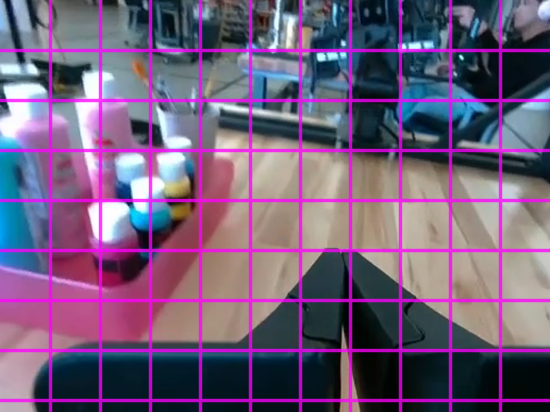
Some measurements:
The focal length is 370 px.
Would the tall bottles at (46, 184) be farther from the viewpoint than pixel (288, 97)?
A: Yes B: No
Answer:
B
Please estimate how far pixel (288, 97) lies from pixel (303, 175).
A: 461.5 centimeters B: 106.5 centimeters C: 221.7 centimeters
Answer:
C
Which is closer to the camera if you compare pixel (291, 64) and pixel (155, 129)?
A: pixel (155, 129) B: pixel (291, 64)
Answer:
A
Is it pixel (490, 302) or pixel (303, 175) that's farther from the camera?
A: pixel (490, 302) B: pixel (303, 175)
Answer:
B
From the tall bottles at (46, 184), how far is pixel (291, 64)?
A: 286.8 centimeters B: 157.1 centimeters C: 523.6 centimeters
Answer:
B
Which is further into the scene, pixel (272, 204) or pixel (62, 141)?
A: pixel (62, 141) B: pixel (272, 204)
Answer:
B
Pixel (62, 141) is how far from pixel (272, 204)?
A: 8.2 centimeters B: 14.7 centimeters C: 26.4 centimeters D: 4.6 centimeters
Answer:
C
